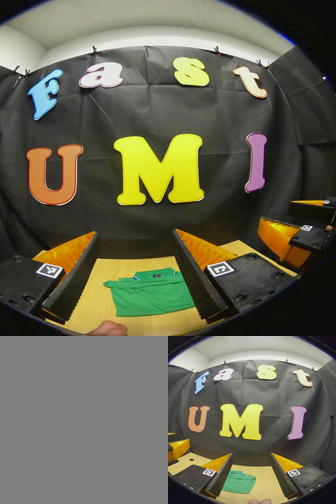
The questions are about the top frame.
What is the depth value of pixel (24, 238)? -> Around 40.5 centimetres
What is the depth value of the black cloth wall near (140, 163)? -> Around 54.7 centimetres
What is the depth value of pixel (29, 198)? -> Around 43.7 centimetres
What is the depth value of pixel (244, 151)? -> Around 57.6 centimetres
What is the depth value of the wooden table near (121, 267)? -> Around 48.3 centimetres
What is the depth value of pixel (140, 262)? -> Around 54.4 centimetres
